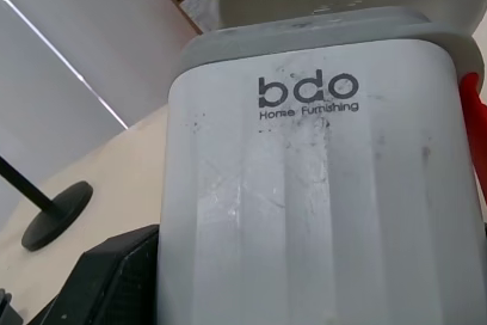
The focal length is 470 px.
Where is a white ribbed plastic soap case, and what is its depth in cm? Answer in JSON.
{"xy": [324, 247], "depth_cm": 7.3}
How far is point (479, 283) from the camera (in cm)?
7.5
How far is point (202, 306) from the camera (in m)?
0.075
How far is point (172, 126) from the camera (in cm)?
9.5
